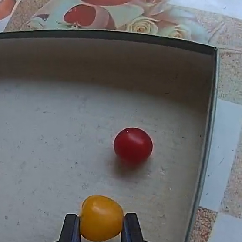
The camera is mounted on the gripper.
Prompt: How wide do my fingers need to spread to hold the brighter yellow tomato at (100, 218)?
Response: approx. 1.9cm

